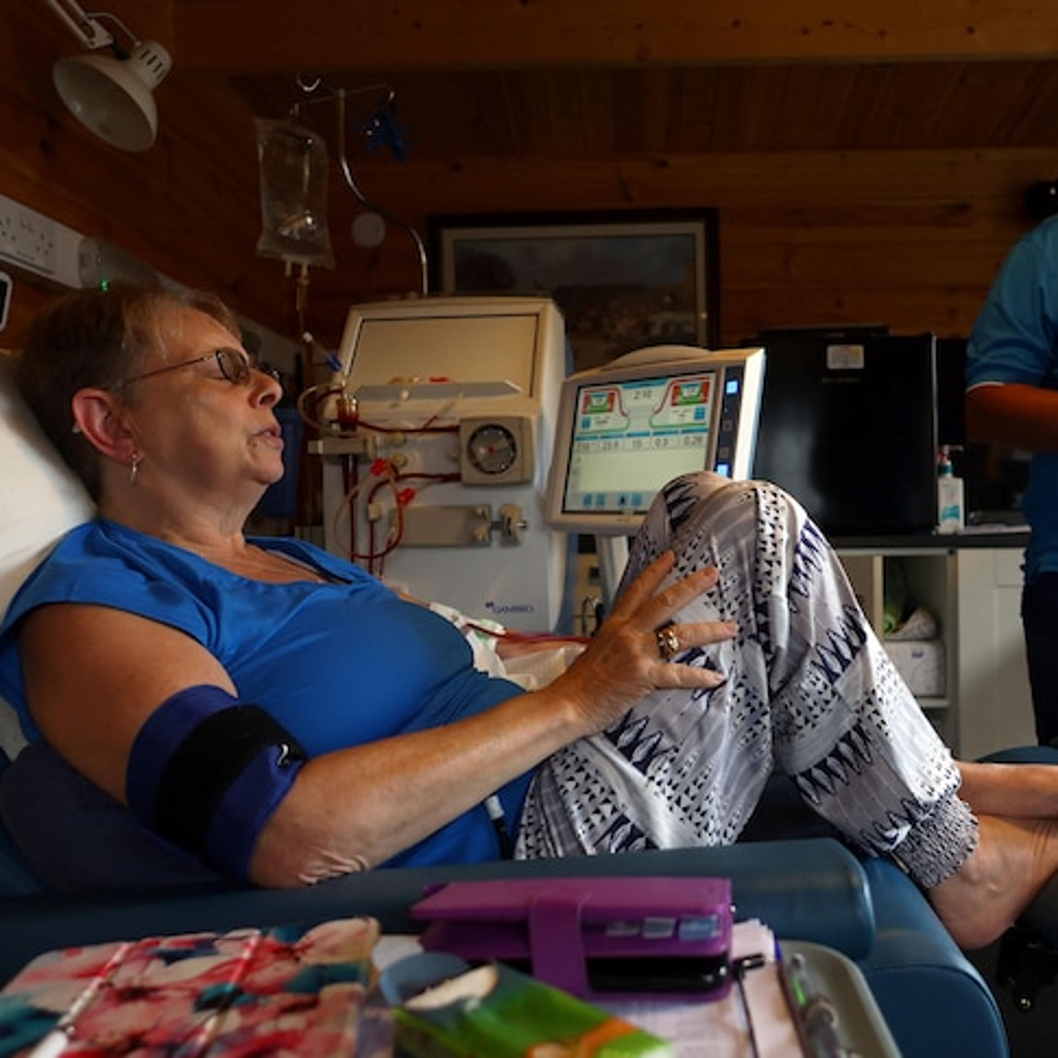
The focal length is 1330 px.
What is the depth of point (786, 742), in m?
1.375
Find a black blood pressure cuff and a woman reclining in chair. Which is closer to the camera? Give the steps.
Black blood pressure cuff: at (212, 775), depth ≈ 108.9 cm
Woman reclining in chair: at (400, 692), depth ≈ 141.1 cm
Comparison: 108.9 < 141.1
Answer: black blood pressure cuff
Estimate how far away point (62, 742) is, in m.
1.165
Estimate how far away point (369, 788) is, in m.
1.156
